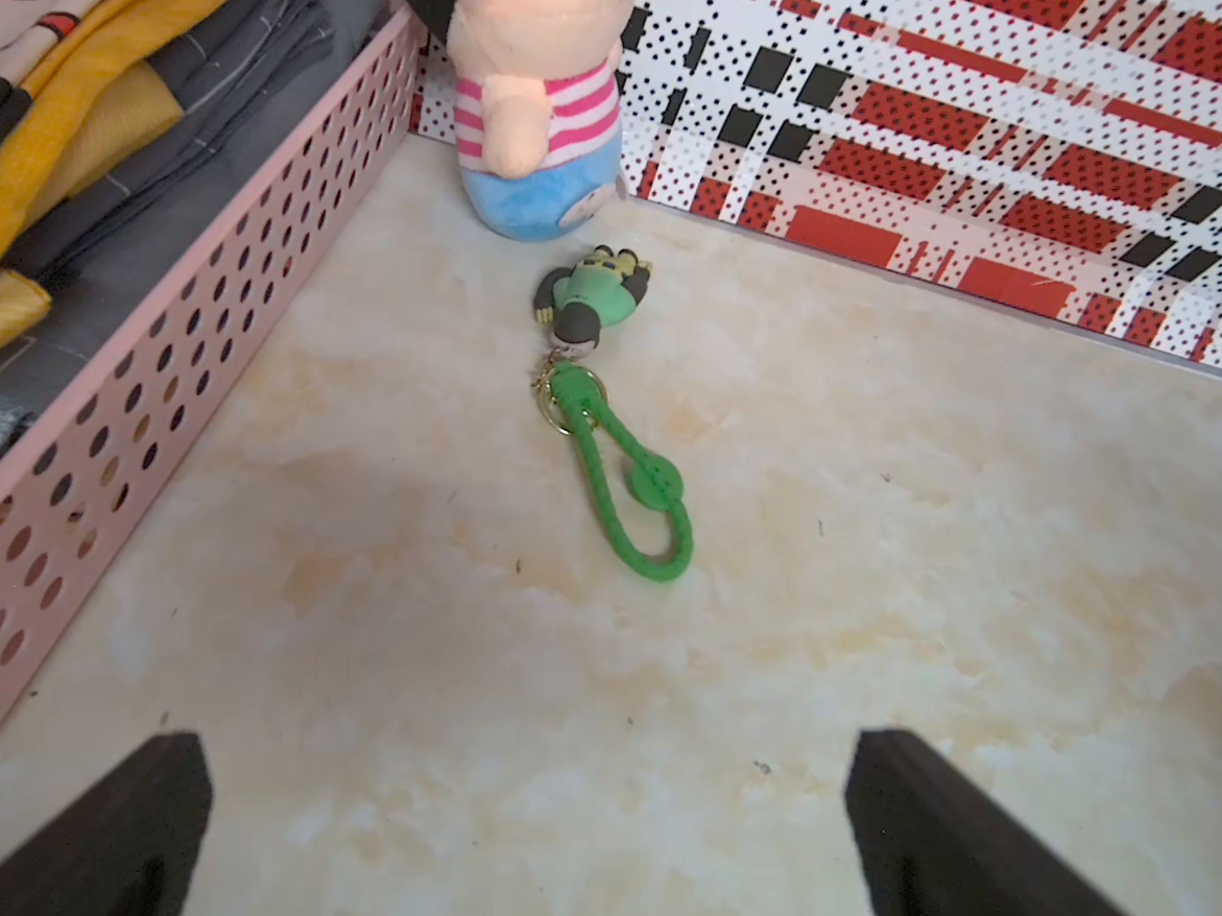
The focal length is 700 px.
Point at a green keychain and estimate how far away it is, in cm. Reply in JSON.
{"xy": [589, 296], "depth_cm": 31.1}
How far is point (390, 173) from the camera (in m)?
0.36
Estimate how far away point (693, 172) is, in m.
0.43
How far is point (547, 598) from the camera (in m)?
0.25
